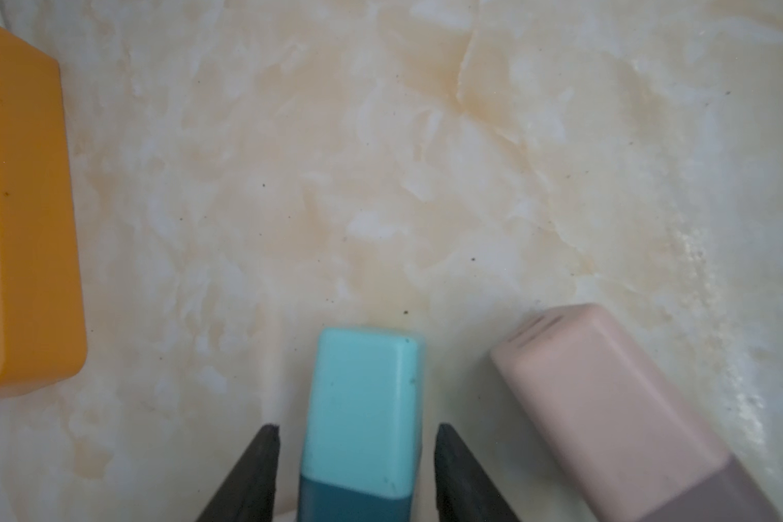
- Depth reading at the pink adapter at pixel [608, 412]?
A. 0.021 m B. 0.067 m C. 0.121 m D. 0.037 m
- B. 0.067 m
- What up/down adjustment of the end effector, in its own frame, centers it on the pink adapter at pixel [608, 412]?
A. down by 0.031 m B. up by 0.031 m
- B. up by 0.031 m
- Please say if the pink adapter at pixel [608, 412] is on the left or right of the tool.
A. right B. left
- A. right
